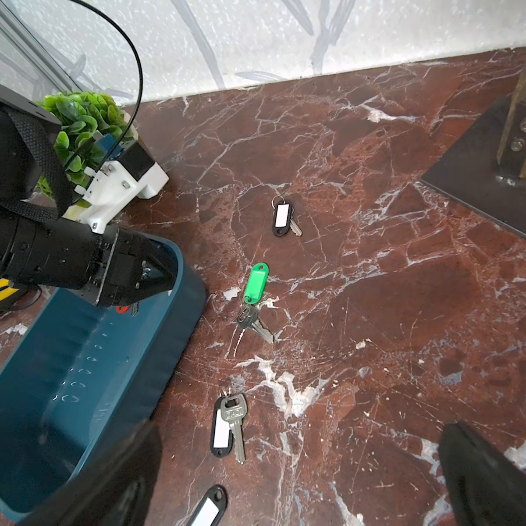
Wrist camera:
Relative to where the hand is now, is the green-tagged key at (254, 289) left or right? Left.
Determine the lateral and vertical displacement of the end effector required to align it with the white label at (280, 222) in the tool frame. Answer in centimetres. 2.5 cm to the left / 3.0 cm down.
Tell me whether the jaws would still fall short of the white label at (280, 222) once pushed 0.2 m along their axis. Yes.
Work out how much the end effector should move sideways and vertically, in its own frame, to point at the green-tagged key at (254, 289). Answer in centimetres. 5.3 cm to the left / 8.4 cm down.
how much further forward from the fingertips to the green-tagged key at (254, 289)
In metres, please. 0.224 m.
